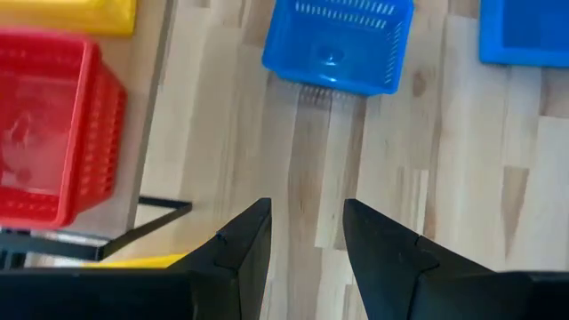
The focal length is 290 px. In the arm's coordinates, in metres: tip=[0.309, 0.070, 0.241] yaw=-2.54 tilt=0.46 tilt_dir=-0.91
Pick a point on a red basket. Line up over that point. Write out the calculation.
Red basket: at (62, 90)
Spot straight below the gripper: (302, 199)
Gap right in the picture ≈ -0.194 m
Gap up in the picture ≈ 0.091 m
Picture right, in the arm's axes = (cos(yaw), sin(yaw)) = (cos(-2.54), sin(-2.54)) = (-0.824, -0.566)
Picture up, in the arm's axes = (-sin(yaw), cos(yaw)) = (0.566, -0.824)
Move = gap right × picture right + gap up × picture up = -0.194 × (-0.824, -0.566) + 0.091 × (0.566, -0.824) = (0.211, 0.035) m
Target = tip + move = (0.309, 0.070) + (0.211, 0.035) = (0.520, 0.105) m
Length of the move = √(0.211² + 0.035²) = 0.214 m
Lined up before the move (within 0.02 m)? 0.214 ≥ 0.02, so no
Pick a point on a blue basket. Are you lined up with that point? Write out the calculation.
Blue basket: at (336, 39)
Spot straight below the gripper: (302, 199)
Gap right in the picture ≈ 0.048 m
Gap up in the picture ≈ 0.211 m
Picture right, in the arm's axes = (cos(yaw), sin(yaw)) = (cos(-2.54), sin(-2.54)) = (-0.824, -0.566)
Picture up, in the arm's axes = (-sin(yaw), cos(yaw)) = (0.566, -0.824)
Move = gap right × picture right + gap up × picture up = 0.048 × (-0.824, -0.566) + 0.211 × (0.566, -0.824) = (0.080, -0.201) m
Target = tip + move = (0.309, 0.070) + (0.080, -0.201) = (0.389, -0.131) m
Length of the move = √(0.080² + (-0.201)²) = 0.216 m
Lined up (within 0.02 m)? 0.216 ≥ 0.02, so no
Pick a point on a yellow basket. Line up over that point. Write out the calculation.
Yellow basket: at (103, 17)
Spot straight below the gripper: (302, 199)
Gap right in the picture ≈ -0.151 m
Gap up in the picture ≈ 0.139 m
Picture right, in the arm's axes = (cos(yaw), sin(yaw)) = (cos(-2.54), sin(-2.54)) = (-0.824, -0.566)
Picture up, in the arm's axes = (-sin(yaw), cos(yaw)) = (0.566, -0.824)
Move = gap right × picture right + gap up × picture up = -0.151 × (-0.824, -0.566) + 0.139 × (0.566, -0.824) = (0.203, -0.029) m
Target = tip + move = (0.309, 0.070) + (0.203, -0.029) = (0.512, 0.041) m
Length of the move = √(0.203² + (-0.029)²) = 0.205 m
Lined up before the move (within 0.02 m)? 0.205 ≥ 0.02, so no
